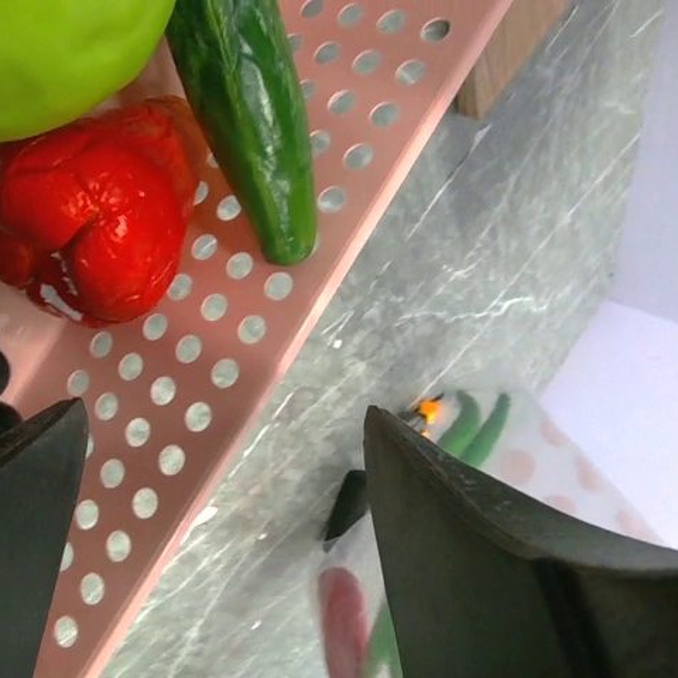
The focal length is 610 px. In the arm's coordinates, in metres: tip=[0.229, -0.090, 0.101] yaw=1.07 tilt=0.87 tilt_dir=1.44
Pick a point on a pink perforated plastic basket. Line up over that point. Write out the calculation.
Pink perforated plastic basket: pixel (218, 353)
Where the gripper would land: (35, 293)
Offset right in the picture ≈ 0.020 m
Offset up in the picture ≈ -0.004 m
Picture right, in the arm's axes = (cos(yaw), sin(yaw)) = (cos(1.07), sin(1.07)) = (0.480, 0.877)
Picture up, in the arm's axes = (-sin(yaw), cos(yaw)) = (-0.877, 0.480)
Move = offset right × picture right + offset up × picture up = 0.020 × (0.480, 0.877) + (-0.004) × (-0.877, 0.480) = (0.013, 0.016) m
New position = tip + move = (0.229, -0.090) + (0.013, 0.016) = (0.242, -0.074) m
Distance to move = √(0.013² + 0.016²) = 0.021 m
Lined up before the move (within 0.02 m)? 0.021 ≥ 0.02, so no
